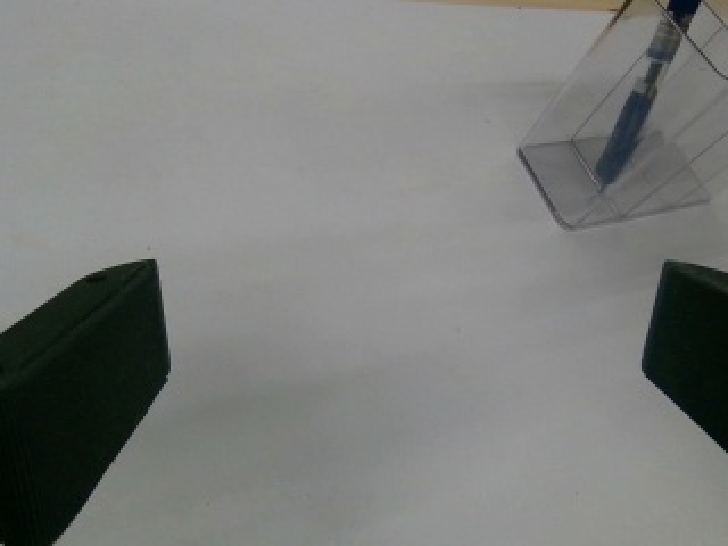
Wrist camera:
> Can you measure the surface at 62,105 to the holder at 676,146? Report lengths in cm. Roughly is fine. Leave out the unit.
28
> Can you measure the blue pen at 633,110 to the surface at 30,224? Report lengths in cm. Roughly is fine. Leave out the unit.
26
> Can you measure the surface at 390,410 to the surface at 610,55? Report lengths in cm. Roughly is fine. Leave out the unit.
18
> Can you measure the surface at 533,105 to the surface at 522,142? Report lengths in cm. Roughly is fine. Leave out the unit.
4
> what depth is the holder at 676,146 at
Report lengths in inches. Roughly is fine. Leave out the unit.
9
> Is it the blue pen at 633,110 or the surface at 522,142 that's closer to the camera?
blue pen at 633,110
